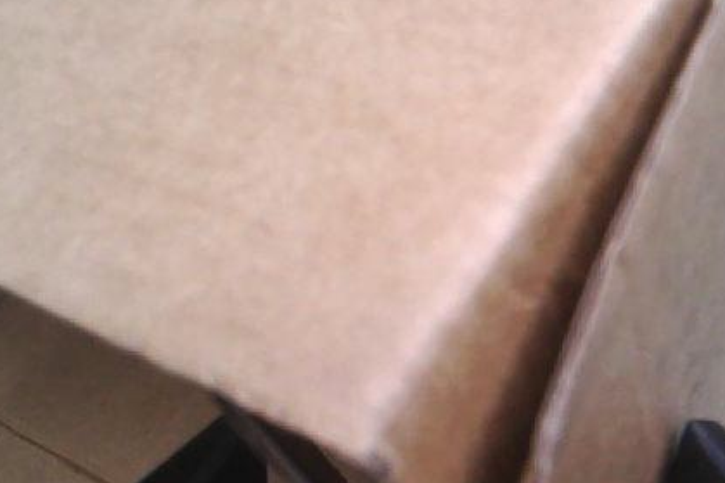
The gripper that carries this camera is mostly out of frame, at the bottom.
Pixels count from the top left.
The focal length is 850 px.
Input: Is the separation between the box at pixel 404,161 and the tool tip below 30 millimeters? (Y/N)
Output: N
